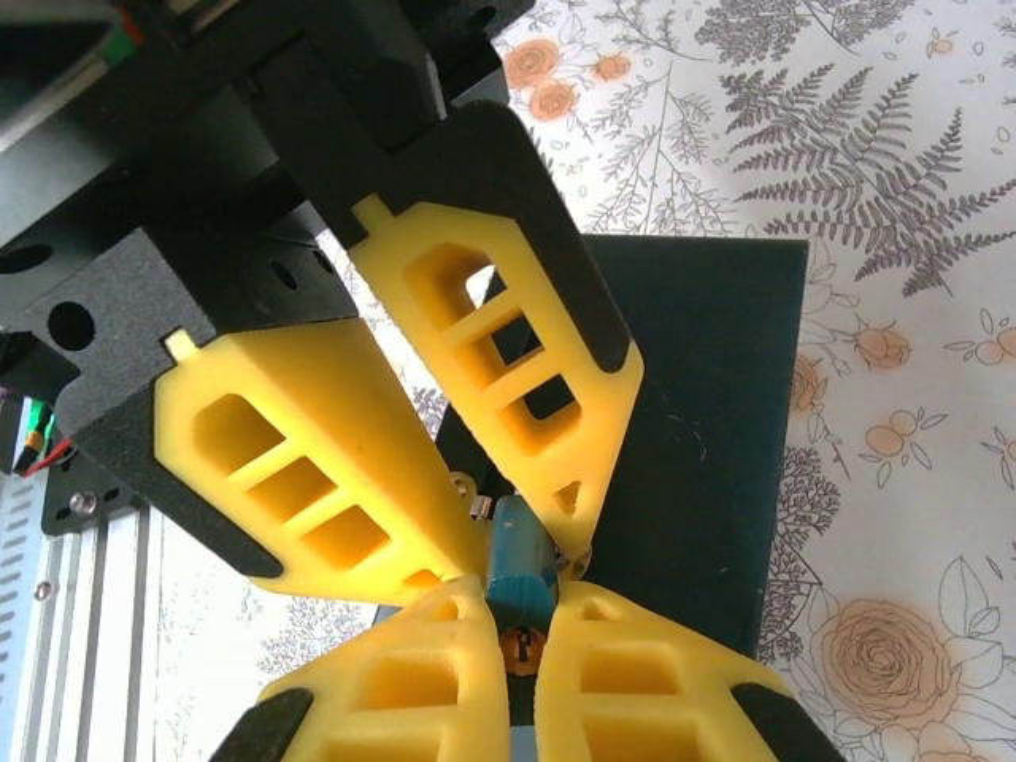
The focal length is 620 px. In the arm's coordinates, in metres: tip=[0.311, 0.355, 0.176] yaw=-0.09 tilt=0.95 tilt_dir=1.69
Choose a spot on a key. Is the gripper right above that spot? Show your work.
Key: pixel (516, 645)
Spot straight below the gripper: (639, 658)
Gap right in the picture ≈ 0.003 m
Gap up in the picture ≈ -0.005 m, after correcting for the viewing angle (in raw pixels, the point is above the landing spot)
Picture right, in the arm's axes = (cos(yaw), sin(yaw)) = (cos(-0.09), sin(-0.09)) = (0.996, -0.090)
Picture up, in the arm's axes = (-sin(yaw), cos(yaw)) = (0.090, 0.996)
Move = gap right · picture right + gap up · picture up = 0.003 · (0.996, -0.090) + (-0.005) · (0.090, 0.996) = (0.003, -0.005) m
New position = tip + move = (0.311, 0.355) + (0.003, -0.005) = (0.314, 0.350) m
Length of the move = √(0.003² + (-0.005)²) = 0.006 m
Lined up (within 0.02 m)? 0.006 < 0.02, so yes
